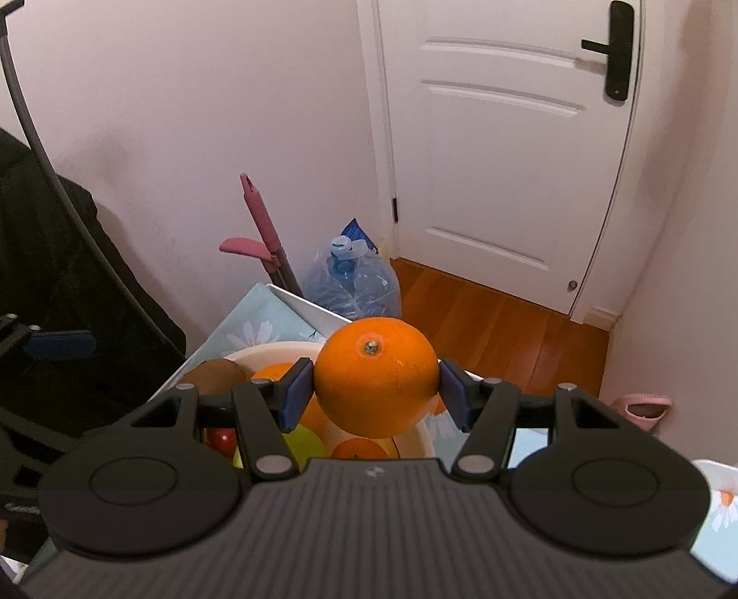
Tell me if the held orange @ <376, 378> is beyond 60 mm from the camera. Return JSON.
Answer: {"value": true}
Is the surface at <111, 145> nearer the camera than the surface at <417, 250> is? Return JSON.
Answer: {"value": true}
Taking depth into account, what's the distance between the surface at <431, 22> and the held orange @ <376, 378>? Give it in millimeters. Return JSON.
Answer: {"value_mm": 1029}
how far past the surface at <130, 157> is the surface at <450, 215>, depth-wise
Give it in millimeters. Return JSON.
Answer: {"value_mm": 710}
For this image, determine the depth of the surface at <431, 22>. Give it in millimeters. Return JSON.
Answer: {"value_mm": 768}
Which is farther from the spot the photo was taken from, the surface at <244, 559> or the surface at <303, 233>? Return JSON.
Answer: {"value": "surface at <303, 233>"}
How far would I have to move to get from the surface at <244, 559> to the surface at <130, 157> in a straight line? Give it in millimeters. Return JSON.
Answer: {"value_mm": 695}
